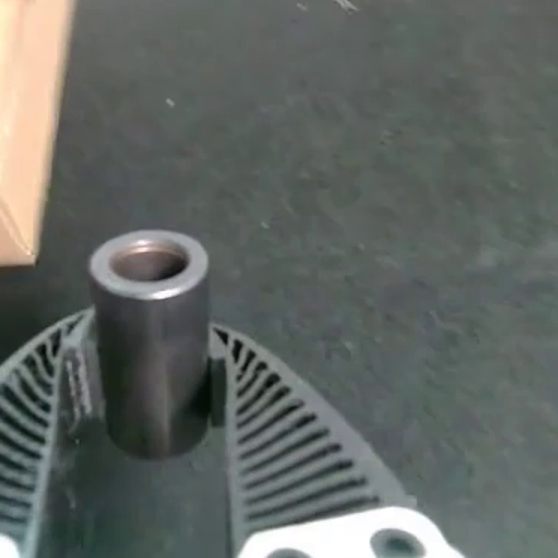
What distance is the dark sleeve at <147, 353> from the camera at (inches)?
About 4.7 in
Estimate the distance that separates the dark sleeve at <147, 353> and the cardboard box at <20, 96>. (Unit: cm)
About 13.6 cm
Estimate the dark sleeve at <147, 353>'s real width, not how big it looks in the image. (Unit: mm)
About 20 mm
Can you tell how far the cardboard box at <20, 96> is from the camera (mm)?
About 226 mm
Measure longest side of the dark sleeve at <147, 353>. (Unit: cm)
About 4.5 cm
